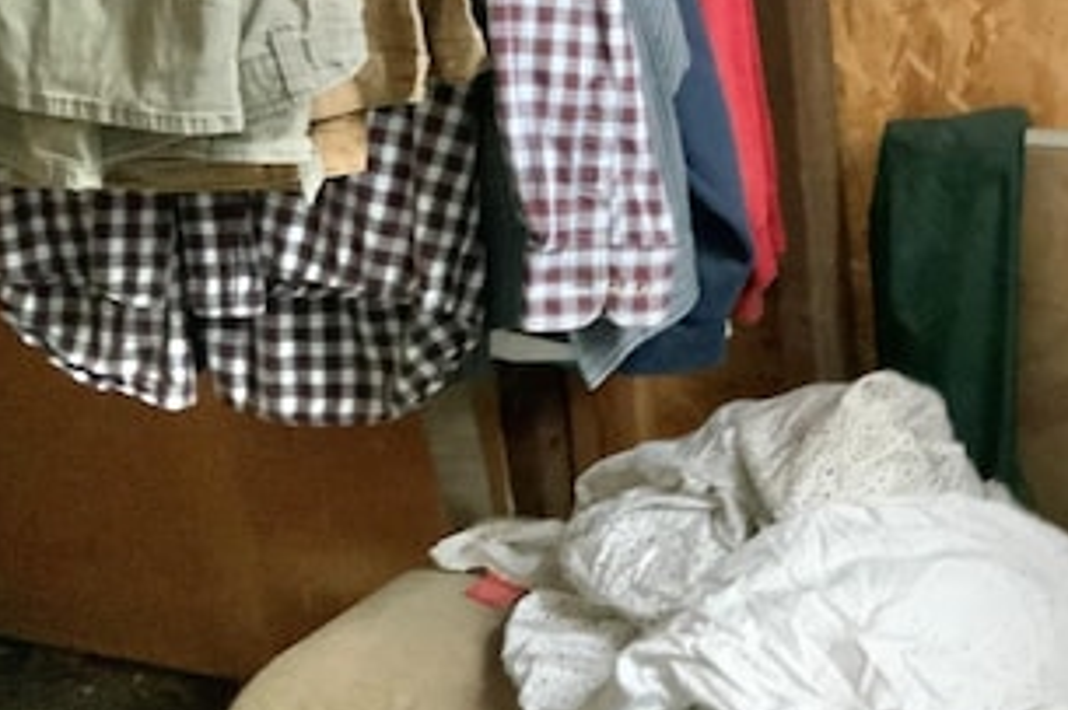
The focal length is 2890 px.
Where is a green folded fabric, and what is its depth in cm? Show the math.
Position in the image: (954, 271)
Edge pixels: (940, 117), (989, 477)
Size in pixels = √((989 - 940)² + (477 - 117)²) = 363 px
Real size ≈ 32.6 cm
Distance from the camera = focal length · real size / size in pixels = 2890 · 32.6 / 363 = 259.5 cm
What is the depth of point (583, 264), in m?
2.01
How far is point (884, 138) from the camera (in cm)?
263.7
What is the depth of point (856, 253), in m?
2.73
